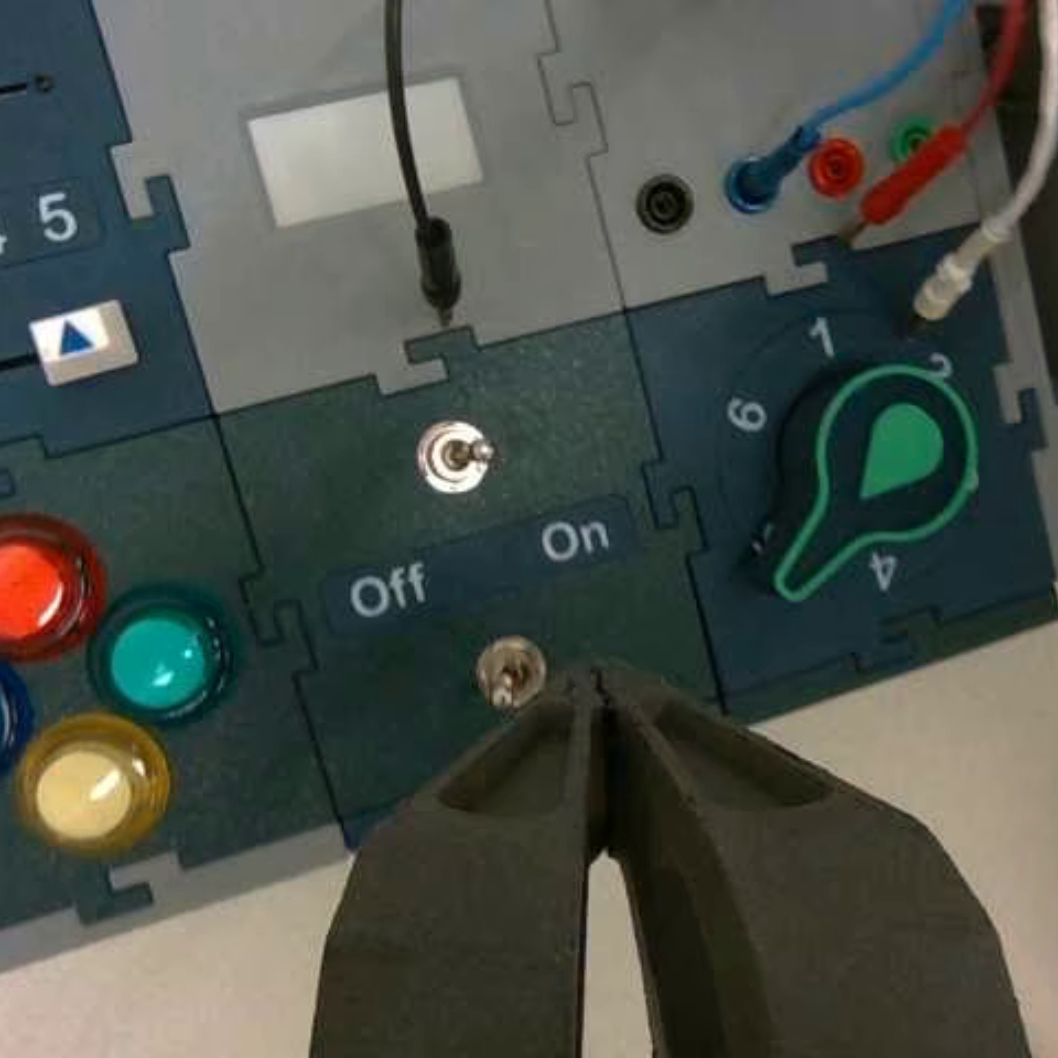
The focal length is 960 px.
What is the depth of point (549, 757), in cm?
10.2
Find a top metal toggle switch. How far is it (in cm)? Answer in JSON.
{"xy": [455, 459], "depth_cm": 22.8}
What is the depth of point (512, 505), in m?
0.232
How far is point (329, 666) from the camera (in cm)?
22.6
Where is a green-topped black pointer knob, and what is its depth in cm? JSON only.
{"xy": [887, 477], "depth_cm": 22.6}
